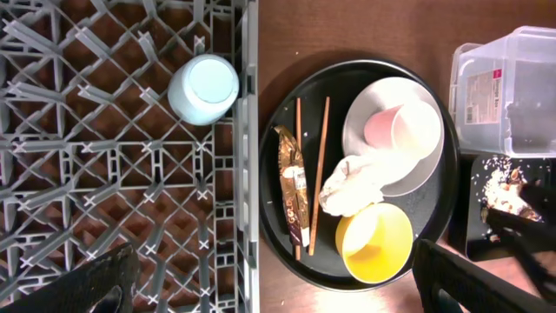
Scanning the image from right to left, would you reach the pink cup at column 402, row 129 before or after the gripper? Before.
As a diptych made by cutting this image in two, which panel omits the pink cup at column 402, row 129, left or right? Left.
